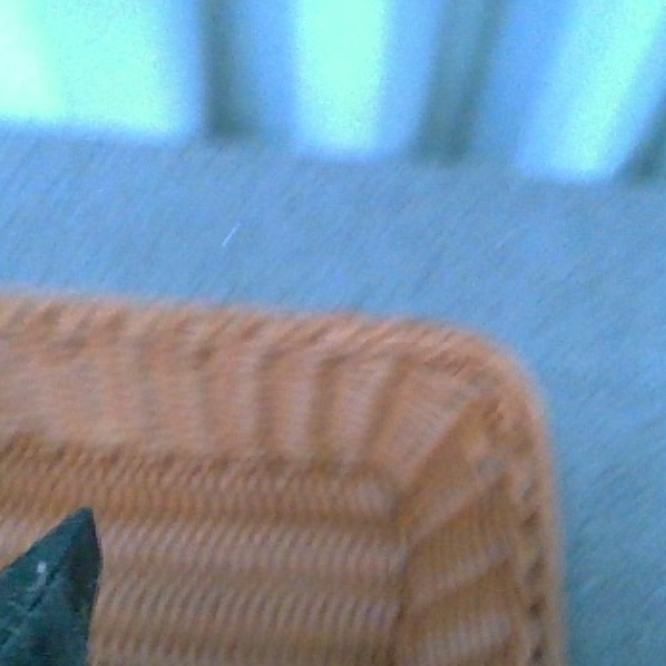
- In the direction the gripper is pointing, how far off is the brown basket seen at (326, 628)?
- Around 0.103 meters
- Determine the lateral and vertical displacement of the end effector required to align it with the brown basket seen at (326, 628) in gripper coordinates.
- 0.004 meters left, 0.140 meters down
